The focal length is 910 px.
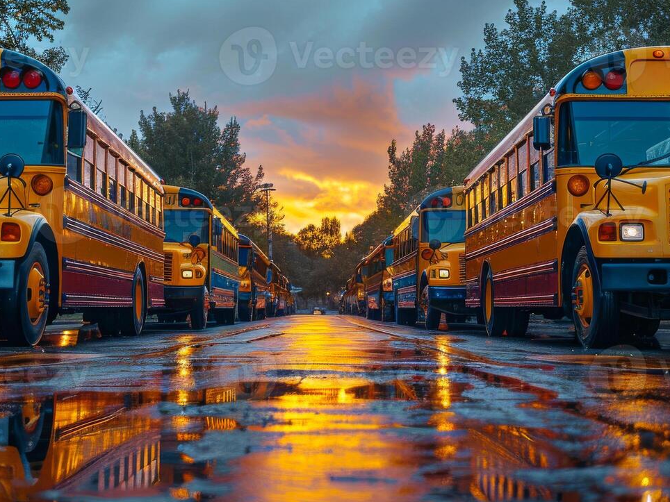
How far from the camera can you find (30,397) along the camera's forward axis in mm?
4231

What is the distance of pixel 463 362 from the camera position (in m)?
6.88

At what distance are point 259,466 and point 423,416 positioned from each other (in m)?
1.26

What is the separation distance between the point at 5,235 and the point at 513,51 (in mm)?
45446

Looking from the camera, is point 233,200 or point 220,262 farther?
point 233,200

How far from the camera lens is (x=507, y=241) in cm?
1320

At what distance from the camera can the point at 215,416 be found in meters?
3.53

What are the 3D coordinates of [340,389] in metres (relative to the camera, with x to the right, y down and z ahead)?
(0.03, 0.71, 4.69)

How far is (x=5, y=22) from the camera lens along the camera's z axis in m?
23.3

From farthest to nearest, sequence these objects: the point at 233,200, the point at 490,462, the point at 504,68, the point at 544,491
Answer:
the point at 233,200
the point at 504,68
the point at 490,462
the point at 544,491

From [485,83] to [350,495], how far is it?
5137 cm

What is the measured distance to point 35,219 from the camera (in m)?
9.19

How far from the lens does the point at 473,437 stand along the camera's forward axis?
9.83 feet

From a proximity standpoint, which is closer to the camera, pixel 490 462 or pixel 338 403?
pixel 490 462

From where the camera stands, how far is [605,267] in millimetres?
8387

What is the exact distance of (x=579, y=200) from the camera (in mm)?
9809

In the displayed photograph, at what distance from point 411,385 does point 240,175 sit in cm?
6051

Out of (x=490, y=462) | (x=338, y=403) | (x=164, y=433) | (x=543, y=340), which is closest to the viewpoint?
(x=490, y=462)

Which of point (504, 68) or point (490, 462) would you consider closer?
point (490, 462)

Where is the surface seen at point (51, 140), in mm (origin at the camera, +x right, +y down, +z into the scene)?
(-3191, -1245, 10197)

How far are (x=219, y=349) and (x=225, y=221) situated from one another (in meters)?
16.6

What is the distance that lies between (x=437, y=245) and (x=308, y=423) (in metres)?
16.5

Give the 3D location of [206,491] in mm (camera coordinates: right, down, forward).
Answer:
(-297, 557, 2115)
